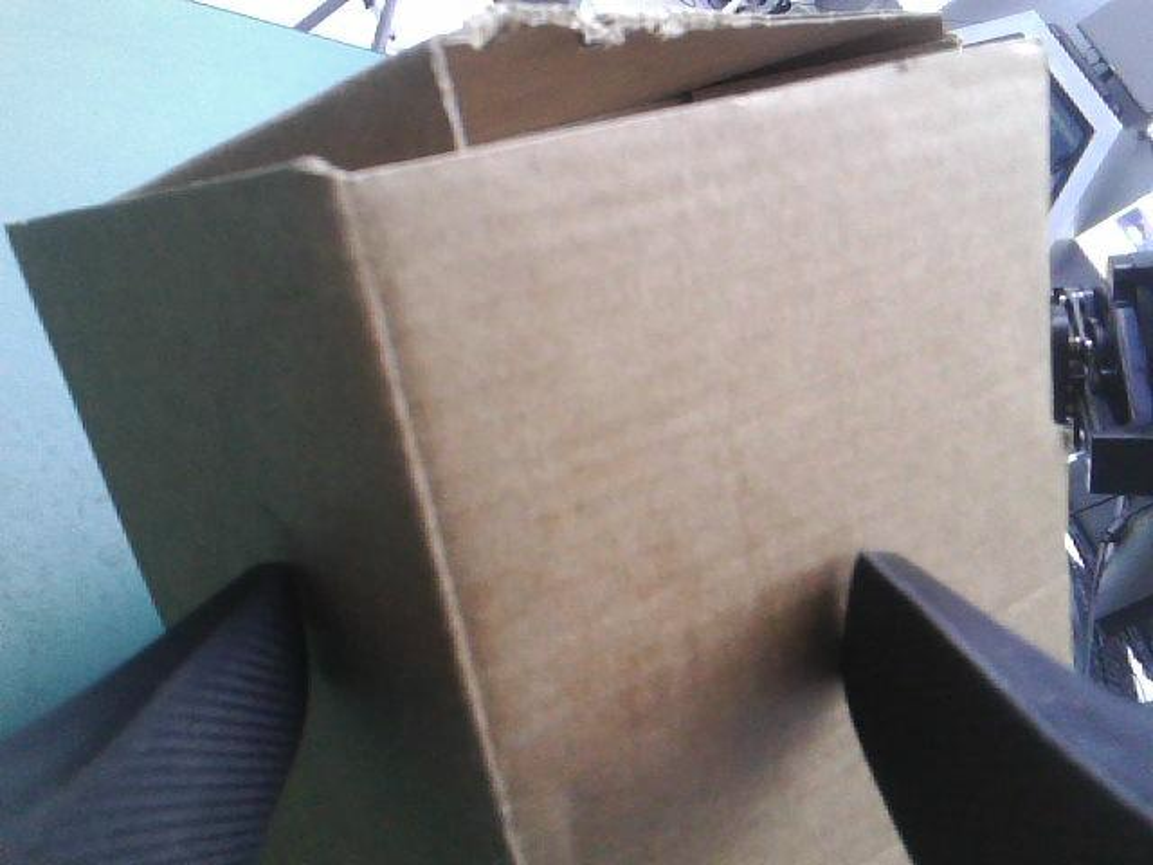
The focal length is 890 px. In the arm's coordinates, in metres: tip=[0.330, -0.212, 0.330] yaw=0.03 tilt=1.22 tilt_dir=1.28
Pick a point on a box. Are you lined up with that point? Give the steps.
Box: pixel (579, 395)
Spot straight below the gripper: (581, 621)
Gap right in the image ≈ -0.024 m
Gap up in the image ≈ 0.008 m
Image right, in the arm's axes = (cos(yaw), sin(yaw)) = (cos(0.03), sin(0.03)) = (1.000, 0.030)
Image up, in the arm's axes = (-sin(yaw), cos(yaw)) = (-0.030, 1.000)
Move = gap right * image right + gap up * image up = -0.024 * (1.000, 0.030) + 0.008 * (-0.030, 1.000) = (-0.024, 0.007) m
New position = tip + move = (0.330, -0.212) + (-0.024, 0.007) = (0.306, -0.205) m
Distance to move = sqrt((-0.024)^2 + 0.007^2) = 0.025 m
Lined up (within 0.02 m)? 0.025 >= 0.02, so no
